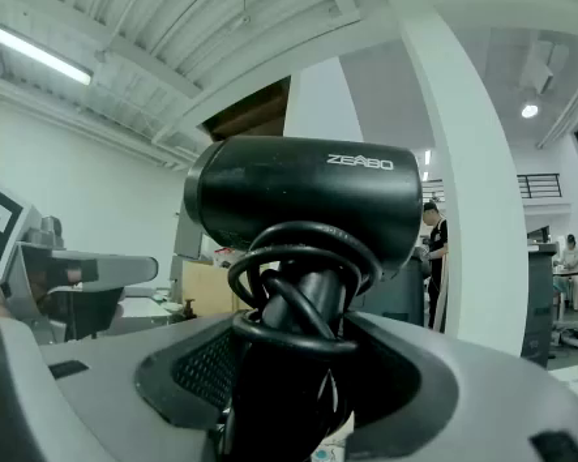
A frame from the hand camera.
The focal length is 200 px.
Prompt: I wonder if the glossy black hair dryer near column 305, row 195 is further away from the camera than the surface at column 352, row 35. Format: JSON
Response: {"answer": false}

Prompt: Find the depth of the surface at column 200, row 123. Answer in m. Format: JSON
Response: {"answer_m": 1.84}

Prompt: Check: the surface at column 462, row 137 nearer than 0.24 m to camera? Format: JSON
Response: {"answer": false}

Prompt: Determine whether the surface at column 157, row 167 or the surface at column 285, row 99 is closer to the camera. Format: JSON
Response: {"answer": "surface at column 285, row 99"}

